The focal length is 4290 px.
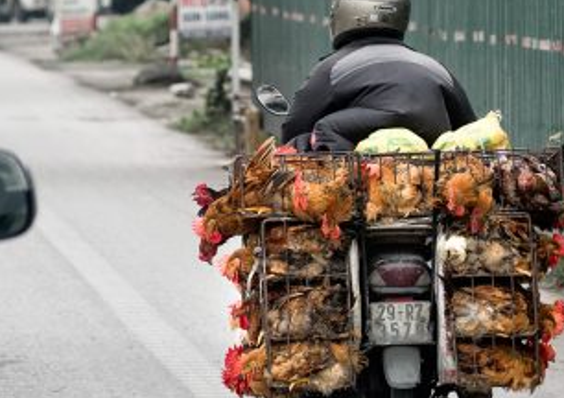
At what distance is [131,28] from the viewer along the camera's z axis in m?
70.6

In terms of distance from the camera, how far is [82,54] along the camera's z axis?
7010 cm

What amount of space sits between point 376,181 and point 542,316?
755 mm

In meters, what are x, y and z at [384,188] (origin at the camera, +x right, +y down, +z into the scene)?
(0.34, -0.03, 14.32)

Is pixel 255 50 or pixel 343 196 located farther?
pixel 255 50

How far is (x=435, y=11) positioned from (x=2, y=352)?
896 centimetres

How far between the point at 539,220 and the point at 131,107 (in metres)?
35.3

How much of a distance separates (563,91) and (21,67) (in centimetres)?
4355

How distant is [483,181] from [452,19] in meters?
12.9

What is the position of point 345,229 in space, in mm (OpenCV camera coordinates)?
(213, 102, 14393)

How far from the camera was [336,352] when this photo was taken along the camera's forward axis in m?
14.3

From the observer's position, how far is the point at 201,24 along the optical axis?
48.0 m

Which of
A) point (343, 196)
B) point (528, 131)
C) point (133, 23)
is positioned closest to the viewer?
point (343, 196)

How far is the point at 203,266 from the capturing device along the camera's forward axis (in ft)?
80.8

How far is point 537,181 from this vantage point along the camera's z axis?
47.4 feet

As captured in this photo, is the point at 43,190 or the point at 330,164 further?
the point at 43,190

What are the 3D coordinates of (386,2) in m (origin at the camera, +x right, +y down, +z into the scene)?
(0.38, -0.72, 15.66)

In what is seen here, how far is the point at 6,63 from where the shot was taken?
2709 inches

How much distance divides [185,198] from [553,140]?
16367mm

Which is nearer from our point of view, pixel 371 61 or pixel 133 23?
pixel 371 61

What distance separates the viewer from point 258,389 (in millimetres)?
14366

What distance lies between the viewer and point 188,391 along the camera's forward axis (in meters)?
17.6

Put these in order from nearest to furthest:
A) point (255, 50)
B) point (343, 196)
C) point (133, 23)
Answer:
point (343, 196) → point (255, 50) → point (133, 23)
